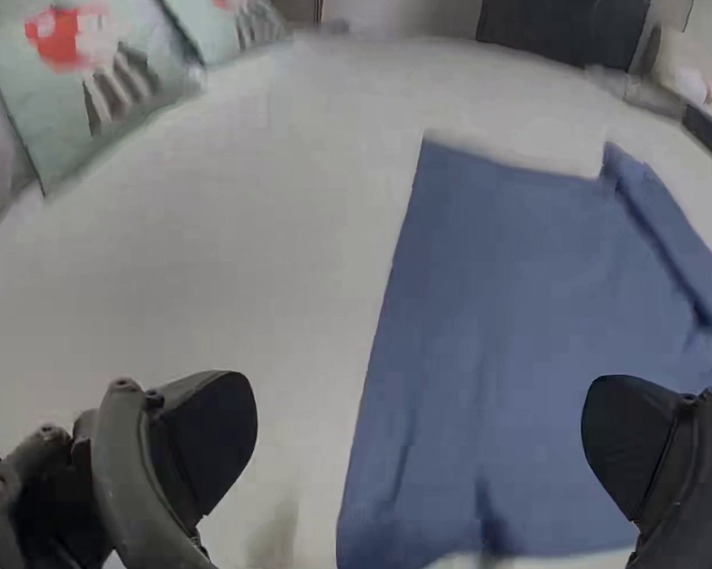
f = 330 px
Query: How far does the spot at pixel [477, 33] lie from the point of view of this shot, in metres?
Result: 1.941 m
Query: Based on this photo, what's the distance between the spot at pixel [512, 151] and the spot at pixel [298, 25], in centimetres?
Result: 230.5 cm
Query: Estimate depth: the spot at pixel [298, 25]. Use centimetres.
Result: 186.9 cm
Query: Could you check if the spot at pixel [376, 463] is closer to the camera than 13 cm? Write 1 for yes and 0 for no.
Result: 0
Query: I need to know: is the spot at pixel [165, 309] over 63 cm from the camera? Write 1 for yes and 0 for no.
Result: 0
